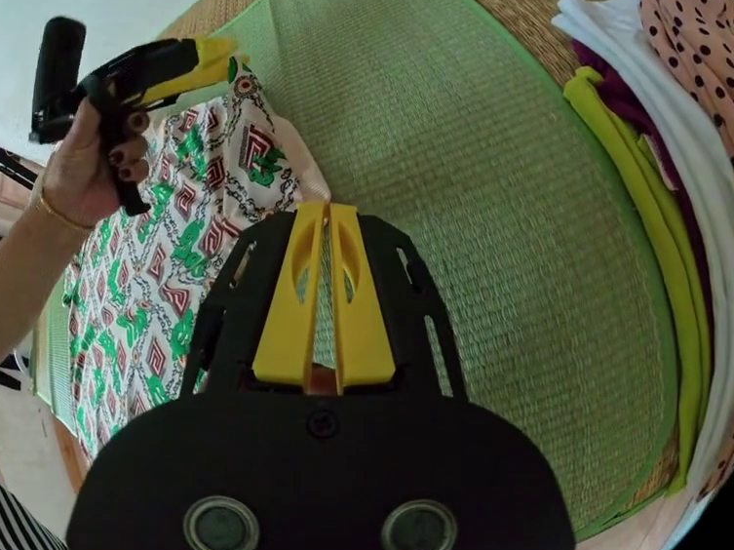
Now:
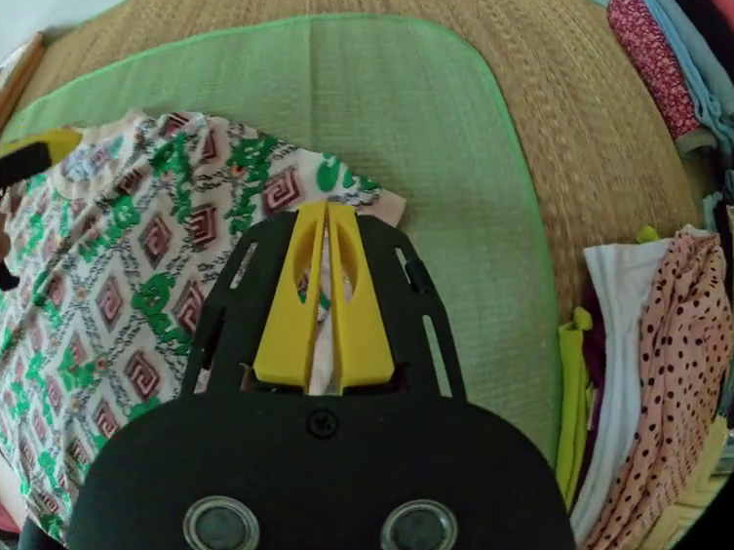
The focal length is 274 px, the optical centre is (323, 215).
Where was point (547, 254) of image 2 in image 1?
[513, 45]
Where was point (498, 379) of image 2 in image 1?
[511, 173]
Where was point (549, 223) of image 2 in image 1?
[505, 23]
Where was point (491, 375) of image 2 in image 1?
[499, 170]
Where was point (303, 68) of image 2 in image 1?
[263, 27]
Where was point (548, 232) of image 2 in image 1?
[506, 30]
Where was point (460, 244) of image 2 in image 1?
[411, 68]
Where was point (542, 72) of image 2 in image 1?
out of view
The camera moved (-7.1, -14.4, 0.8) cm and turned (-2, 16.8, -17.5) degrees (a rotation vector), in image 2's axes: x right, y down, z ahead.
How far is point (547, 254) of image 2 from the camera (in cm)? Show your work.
In image 1: (513, 45)
Lens distortion: too large to triangulate
Depth ≈ 21.3 cm
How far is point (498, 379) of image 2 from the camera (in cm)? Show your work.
In image 1: (511, 173)
Lens distortion: too large to triangulate
Depth ≈ 18.3 cm
